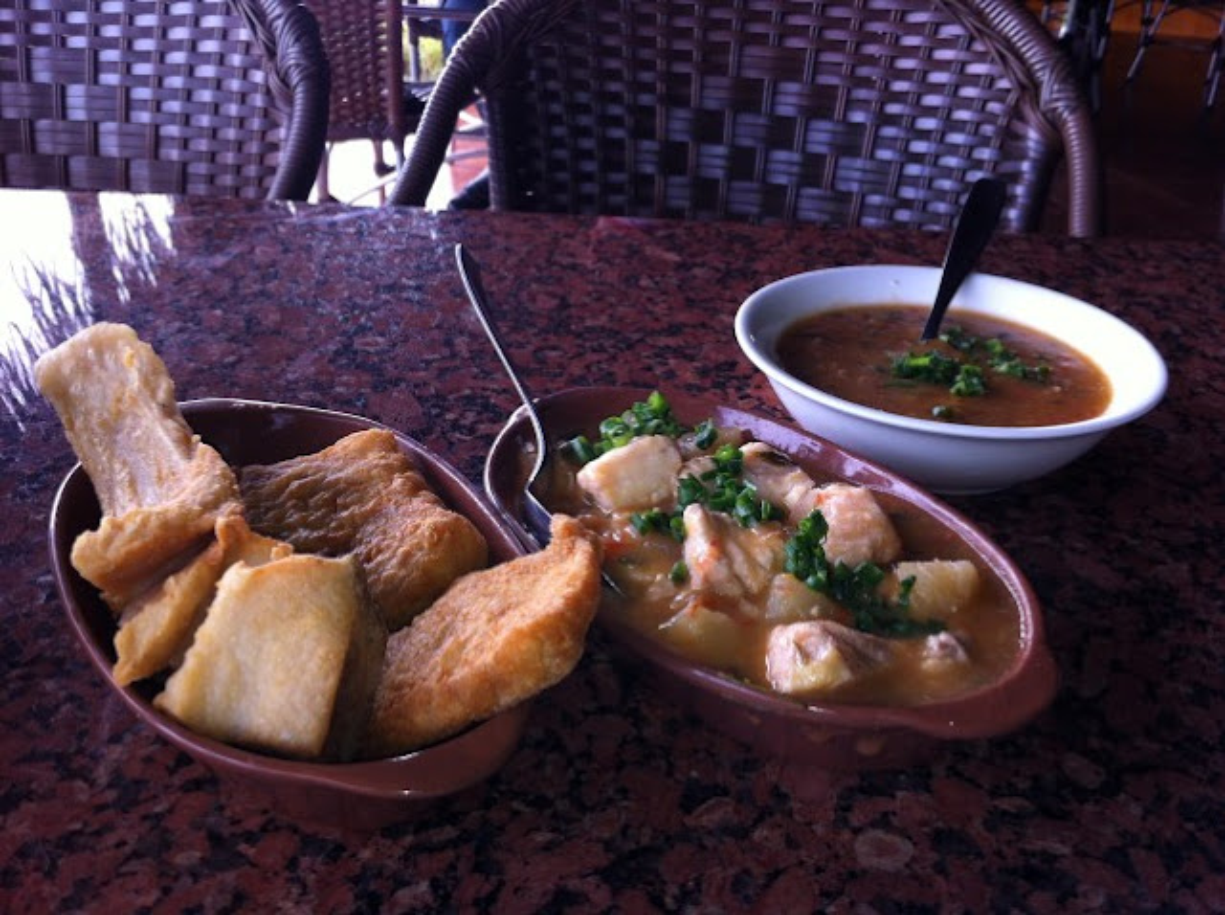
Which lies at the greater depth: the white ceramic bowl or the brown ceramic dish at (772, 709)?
The white ceramic bowl.
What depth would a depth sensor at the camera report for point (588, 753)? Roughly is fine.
0.58 metres.
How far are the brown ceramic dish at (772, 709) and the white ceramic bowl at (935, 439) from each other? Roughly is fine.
0.19 metres.
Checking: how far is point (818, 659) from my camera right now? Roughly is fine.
0.55 metres.
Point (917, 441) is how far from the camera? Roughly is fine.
0.68 metres.
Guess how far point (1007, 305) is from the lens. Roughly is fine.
0.87 metres.
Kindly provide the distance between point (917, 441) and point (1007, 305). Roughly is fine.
0.22 metres.
